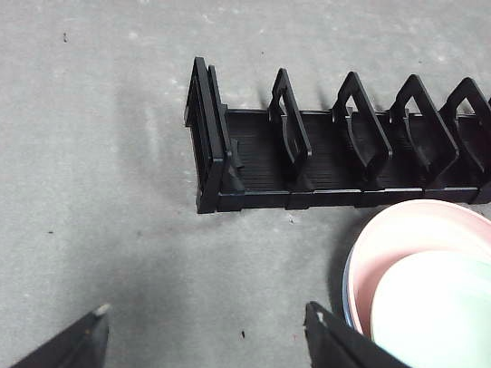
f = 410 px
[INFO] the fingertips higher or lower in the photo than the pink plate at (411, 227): Lower
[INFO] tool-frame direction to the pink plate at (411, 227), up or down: Down
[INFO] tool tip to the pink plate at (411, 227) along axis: 25.8 centimetres
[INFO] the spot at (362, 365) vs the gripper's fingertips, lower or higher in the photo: Lower
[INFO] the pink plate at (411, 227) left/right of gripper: Right
